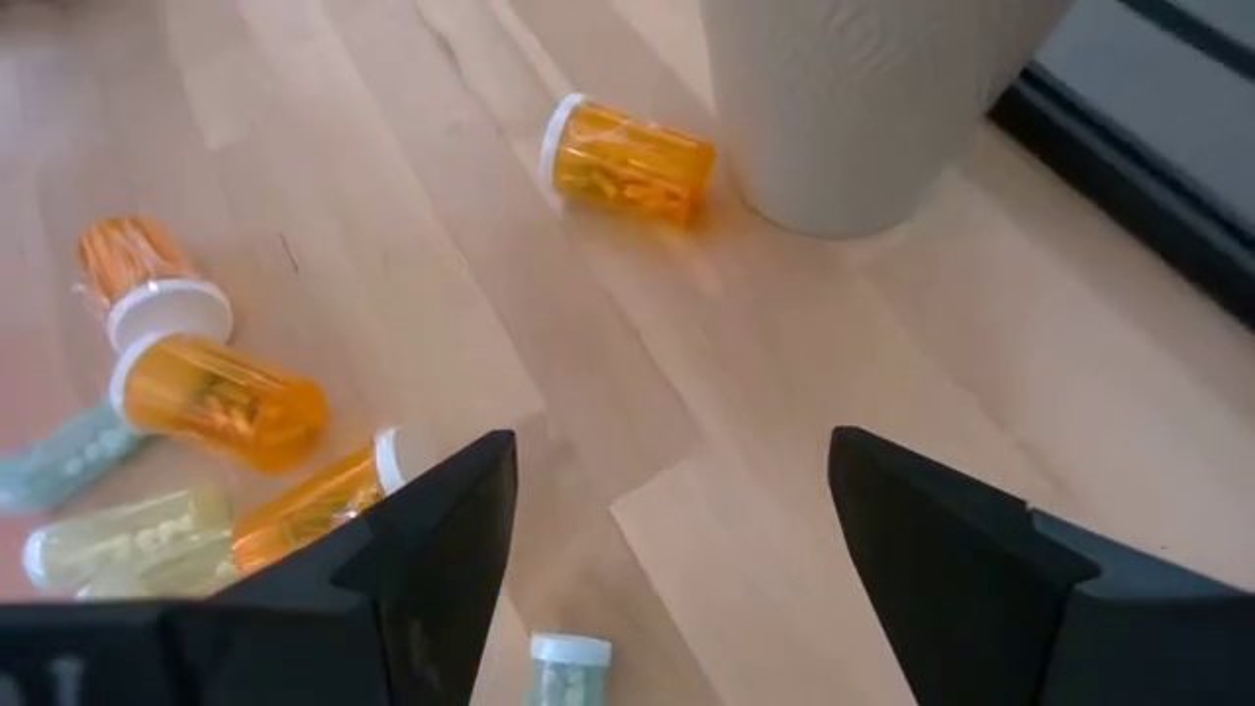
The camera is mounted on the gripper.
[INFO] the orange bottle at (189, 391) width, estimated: 3.8 centimeters
